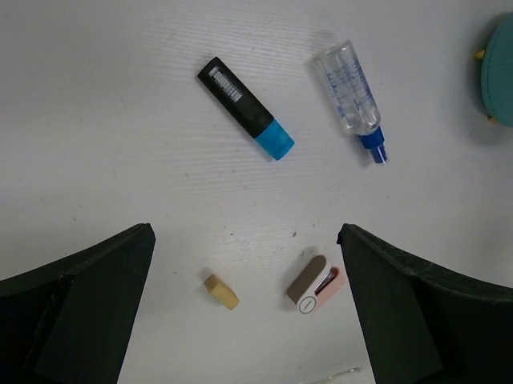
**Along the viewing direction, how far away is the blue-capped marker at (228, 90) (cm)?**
26.5 cm or so.

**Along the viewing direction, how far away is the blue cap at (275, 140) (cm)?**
28.7 cm or so.

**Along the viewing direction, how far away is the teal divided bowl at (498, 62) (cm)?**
34.9 cm or so.

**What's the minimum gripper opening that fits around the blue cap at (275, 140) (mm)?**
Somewhere near 30 mm.

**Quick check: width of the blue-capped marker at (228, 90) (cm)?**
2.6 cm or so.

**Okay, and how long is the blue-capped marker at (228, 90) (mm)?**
I'd say 103 mm.

